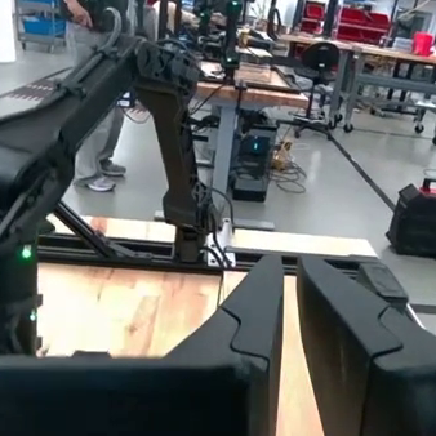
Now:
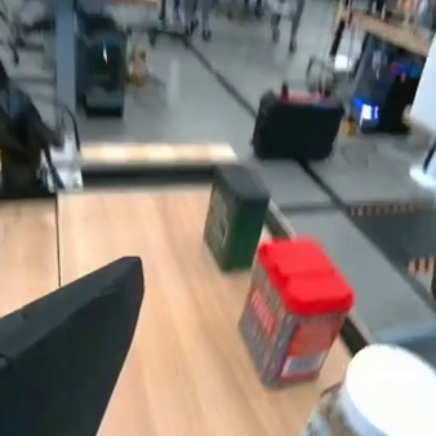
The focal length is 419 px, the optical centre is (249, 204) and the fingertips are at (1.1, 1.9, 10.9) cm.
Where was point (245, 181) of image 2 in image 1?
[385, 279]
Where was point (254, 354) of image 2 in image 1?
out of view
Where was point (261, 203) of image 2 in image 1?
[400, 301]
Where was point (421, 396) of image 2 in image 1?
out of view
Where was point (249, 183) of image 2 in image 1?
[389, 282]
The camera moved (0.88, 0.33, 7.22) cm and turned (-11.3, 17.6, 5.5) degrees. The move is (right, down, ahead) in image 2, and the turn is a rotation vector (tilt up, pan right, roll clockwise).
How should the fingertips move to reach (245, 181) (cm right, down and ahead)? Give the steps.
In image 1: (385, 279)
Lens distortion: small
Without the rotation = (385, 279) rotated by (11.3, -17.6, -5.5) degrees = (253, 187)
Parallax in x = 253 − 245 = 8 px, too small to triangulate
Depth ≈ 35.2 cm
Right of the camera = (x − centre x) × depth ÷ focal length = (245 − 249) × 35.2 ÷ 419 = -0.3 cm
Down from the camera = (y − centre y) × depth ÷ focal length = (181 − 204) × 35.2 ÷ 419 = -1.9 cm
From the fingertips = (right, down, depth) − fingertips = (-0.3, -1.9, 35.2) − (1.1, 1.9, 10.9) = (-1.4, -3.8, 24.3) cm
Is that point where the fingertips would close? no
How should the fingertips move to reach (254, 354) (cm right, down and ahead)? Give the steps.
In image 1: out of view, so can't triangulate
Depth ≈ 29.5 cm
Right of the camera = (x − centre x) × depth ÷ focal length = (254 − 249) × 29.5 ÷ 419 = 0.4 cm
Down from the camera = (y − centre y) × depth ÷ focal length = (354 − 204) × 29.5 ÷ 419 = 10.6 cm
From the fingertips = (right, down, depth) − fingertips = (0.4, 10.6, 29.5) − (1.1, 1.9, 10.9) = (-0.7, 8.7, 18.6) cm
Is that point where the fingertips would close? no
